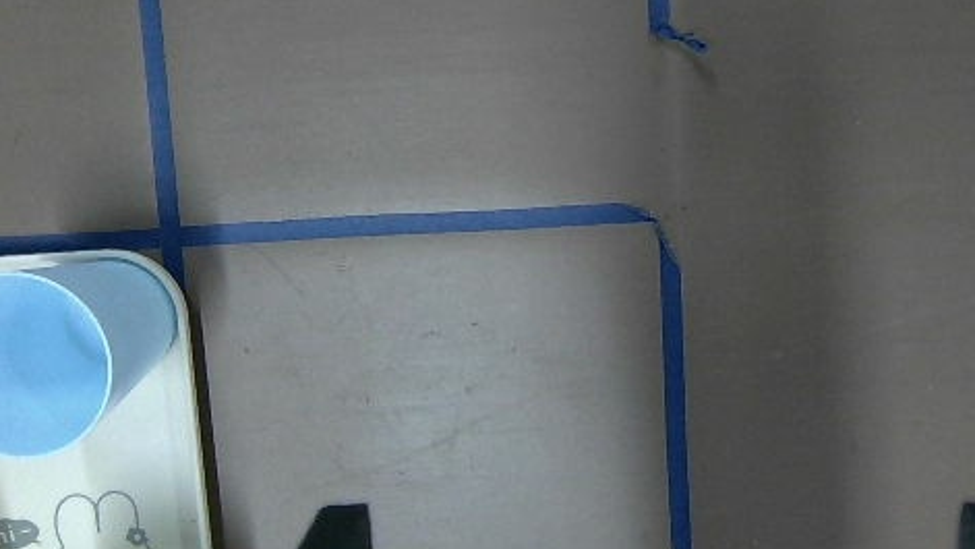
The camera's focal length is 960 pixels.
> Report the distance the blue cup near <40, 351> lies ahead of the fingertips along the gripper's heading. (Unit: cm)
Approx. 27.7 cm
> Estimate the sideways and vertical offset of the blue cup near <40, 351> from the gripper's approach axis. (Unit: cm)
Left 27.3 cm and down 5.5 cm
